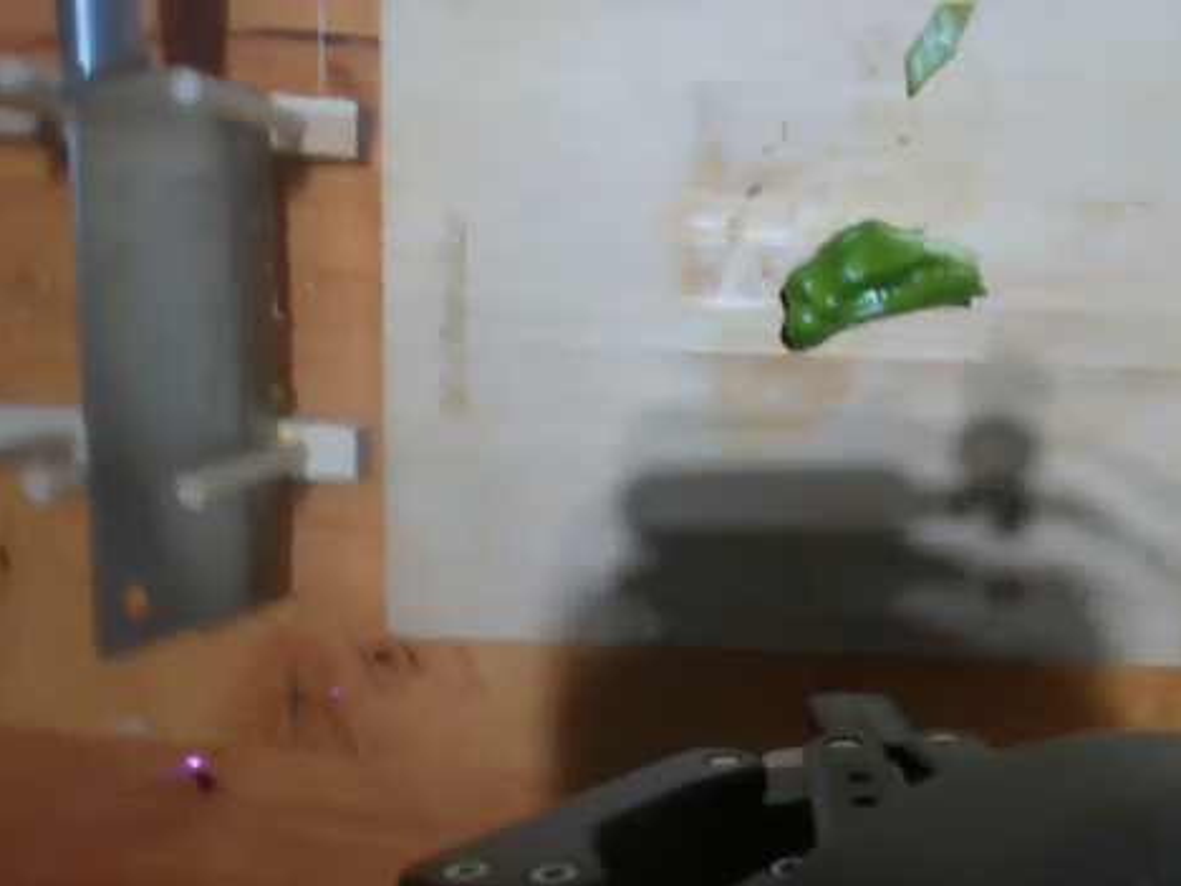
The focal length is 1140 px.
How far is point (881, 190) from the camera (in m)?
0.406
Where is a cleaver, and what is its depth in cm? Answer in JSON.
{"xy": [175, 379], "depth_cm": 37.3}
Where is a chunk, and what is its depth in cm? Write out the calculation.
Position in the image: (874, 273)
Opposite edges: (781, 299), (961, 250)
Apparent size = √((961 - 781)² + (299 - 250)²) = 187 px
Actual size ≈ 6.4 cm
Depth = focal length × actual size / apparent size = 1140 × 6.4 / 187 = 39.0 cm
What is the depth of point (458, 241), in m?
0.412
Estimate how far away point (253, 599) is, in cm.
42.1
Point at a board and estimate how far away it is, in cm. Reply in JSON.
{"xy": [594, 455], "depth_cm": 42.4}
